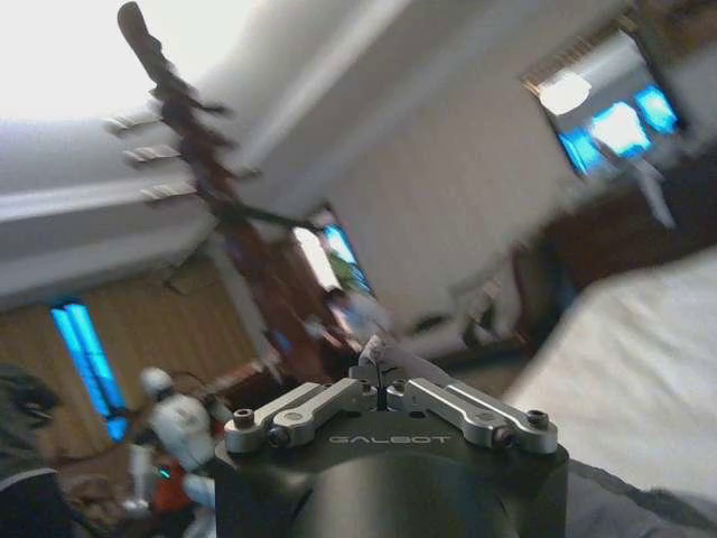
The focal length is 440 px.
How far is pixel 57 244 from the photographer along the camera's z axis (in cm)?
362.3

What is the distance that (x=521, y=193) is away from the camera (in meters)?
3.510

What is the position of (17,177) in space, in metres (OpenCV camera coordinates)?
(-2.144, -0.601, 2.778)

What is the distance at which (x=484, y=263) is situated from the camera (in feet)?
12.756

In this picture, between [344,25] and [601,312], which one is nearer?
[601,312]

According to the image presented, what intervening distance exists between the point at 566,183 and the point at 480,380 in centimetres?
152.7

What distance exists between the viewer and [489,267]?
3.860 m

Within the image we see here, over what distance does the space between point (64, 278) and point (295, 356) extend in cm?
382.8

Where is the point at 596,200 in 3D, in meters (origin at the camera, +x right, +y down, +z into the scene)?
(1.529, -0.451, 2.745)

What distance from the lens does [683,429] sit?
0.597 meters

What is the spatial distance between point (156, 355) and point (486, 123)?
4112mm

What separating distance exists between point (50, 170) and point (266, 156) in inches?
68.24

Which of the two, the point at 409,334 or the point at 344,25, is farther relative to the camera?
the point at 409,334

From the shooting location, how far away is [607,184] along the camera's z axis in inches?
107.21

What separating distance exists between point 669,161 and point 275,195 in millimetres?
3839

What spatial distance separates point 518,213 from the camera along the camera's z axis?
3.571 m

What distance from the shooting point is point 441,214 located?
13.234ft

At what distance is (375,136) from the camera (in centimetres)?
427.9

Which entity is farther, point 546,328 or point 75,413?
point 75,413

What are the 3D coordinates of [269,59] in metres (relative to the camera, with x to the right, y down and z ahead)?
(-0.567, -1.433, 2.955)

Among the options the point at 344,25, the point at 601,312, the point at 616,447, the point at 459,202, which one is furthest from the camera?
the point at 459,202

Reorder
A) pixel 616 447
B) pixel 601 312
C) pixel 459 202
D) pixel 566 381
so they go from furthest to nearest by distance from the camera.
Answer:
pixel 459 202 > pixel 601 312 > pixel 566 381 > pixel 616 447

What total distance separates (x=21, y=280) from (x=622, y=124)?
469.1cm
